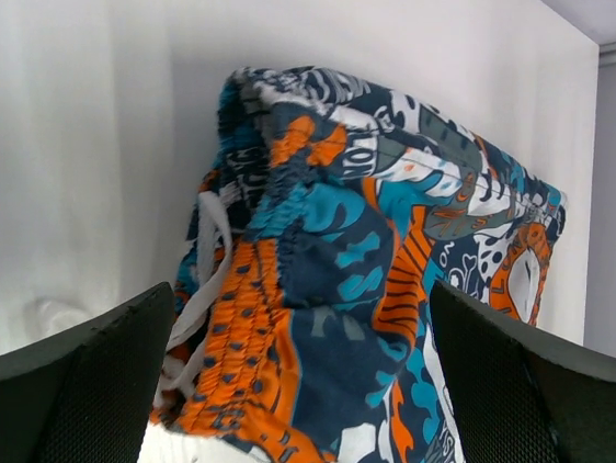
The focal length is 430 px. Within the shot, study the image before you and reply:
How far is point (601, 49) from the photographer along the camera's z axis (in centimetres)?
67.8

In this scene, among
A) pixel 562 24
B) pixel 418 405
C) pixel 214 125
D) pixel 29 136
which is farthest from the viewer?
pixel 562 24

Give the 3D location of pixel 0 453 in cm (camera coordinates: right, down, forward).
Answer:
(-4.7, 3.4, 6.4)

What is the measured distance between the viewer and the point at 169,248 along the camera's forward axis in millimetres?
194

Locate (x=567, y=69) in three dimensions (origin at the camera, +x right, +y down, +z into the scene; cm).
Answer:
(33.5, -20.9, 55.3)

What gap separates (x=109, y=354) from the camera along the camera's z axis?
0.10 meters

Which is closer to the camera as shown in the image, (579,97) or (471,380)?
(471,380)

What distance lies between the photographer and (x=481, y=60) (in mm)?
387

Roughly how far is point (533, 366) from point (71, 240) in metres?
0.16

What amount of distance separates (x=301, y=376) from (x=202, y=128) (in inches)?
5.09

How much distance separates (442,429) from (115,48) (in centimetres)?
35.3

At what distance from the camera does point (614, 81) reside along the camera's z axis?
69.9 centimetres

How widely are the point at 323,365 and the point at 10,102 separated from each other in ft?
0.57

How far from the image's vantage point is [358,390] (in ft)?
0.76

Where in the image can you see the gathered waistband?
(270, 304)

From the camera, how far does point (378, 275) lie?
9.52 inches

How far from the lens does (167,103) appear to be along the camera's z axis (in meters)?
0.19

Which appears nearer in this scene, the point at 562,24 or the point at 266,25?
the point at 266,25
